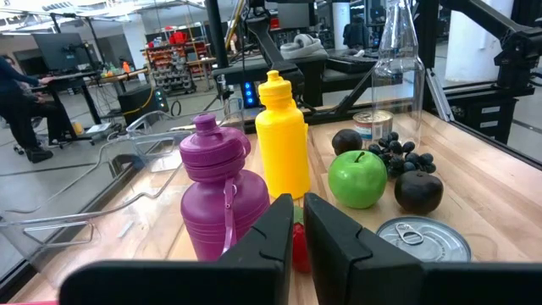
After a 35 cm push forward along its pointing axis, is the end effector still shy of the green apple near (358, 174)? no
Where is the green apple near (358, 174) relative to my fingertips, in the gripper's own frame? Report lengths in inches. 4.0 in right, then 3.6 in down, then 9.2 in forward
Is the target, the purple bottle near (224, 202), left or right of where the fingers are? left
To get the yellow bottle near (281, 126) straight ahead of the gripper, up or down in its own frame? down
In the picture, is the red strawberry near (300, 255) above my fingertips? no
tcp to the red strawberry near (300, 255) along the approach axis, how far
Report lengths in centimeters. 13.8 cm
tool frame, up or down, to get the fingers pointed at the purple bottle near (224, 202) down
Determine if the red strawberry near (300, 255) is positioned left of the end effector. no
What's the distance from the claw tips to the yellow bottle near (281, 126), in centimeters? 27.9 cm
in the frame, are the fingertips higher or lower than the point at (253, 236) higher
